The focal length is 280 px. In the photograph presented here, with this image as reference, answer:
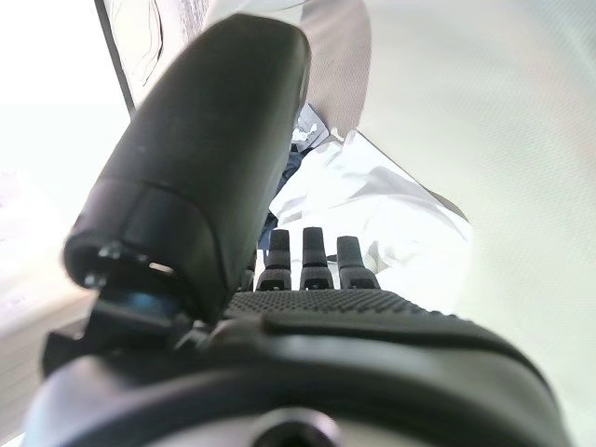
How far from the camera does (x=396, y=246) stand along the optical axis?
34.7cm

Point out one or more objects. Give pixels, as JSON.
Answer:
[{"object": "white cloth", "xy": [372, 223]}]

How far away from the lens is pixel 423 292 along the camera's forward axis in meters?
0.353

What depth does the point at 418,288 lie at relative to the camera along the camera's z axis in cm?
35.2

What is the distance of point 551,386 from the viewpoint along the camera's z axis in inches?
12.00
